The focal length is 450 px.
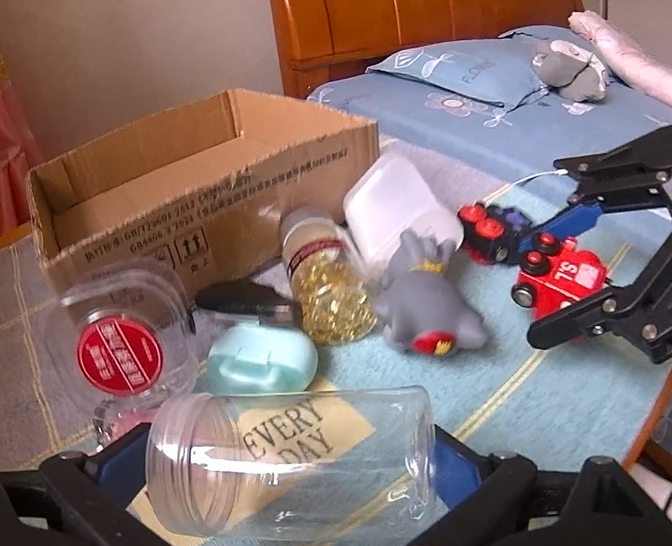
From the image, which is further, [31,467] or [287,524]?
[31,467]

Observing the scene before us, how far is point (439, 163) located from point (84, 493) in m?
0.431

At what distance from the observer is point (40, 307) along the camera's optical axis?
0.975ft

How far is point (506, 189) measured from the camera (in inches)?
15.39

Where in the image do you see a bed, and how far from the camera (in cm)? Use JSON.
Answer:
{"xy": [463, 72], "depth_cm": 98.1}

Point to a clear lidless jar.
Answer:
(289, 461)

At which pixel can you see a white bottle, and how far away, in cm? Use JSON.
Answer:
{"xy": [397, 210], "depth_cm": 26.8}

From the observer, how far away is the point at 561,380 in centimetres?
22.0

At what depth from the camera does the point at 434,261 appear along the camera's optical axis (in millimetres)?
244

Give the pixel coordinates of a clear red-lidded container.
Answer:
[122, 359]

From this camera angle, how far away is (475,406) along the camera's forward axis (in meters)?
0.213

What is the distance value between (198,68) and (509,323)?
1125 mm

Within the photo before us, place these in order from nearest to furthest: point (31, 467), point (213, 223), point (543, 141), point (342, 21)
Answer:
1. point (31, 467)
2. point (213, 223)
3. point (543, 141)
4. point (342, 21)

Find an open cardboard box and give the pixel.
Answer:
[199, 186]

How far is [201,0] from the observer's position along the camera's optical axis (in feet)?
3.260

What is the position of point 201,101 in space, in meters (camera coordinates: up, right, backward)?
(0.197, -0.146, -0.461)

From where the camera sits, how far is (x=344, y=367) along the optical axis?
238mm

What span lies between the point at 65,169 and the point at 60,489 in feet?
1.378

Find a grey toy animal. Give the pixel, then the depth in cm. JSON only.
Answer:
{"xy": [433, 305], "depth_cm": 21.6}

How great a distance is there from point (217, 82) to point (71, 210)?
87.9 centimetres

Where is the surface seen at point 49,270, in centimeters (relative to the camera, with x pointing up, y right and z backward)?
(0.5, -15.2, -20.4)

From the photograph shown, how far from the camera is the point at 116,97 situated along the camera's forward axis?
3.225 feet

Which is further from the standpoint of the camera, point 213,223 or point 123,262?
point 213,223
